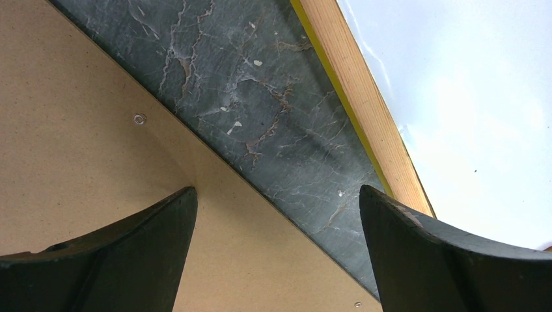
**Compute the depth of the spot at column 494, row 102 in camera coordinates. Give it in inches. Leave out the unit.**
6.0

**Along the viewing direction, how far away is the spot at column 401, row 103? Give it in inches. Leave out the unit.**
5.7

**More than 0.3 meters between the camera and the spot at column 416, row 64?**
No

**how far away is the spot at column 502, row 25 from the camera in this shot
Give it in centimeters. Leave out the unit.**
13.3

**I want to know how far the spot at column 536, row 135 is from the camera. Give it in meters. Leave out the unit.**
0.165

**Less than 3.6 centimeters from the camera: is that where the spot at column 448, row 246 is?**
No

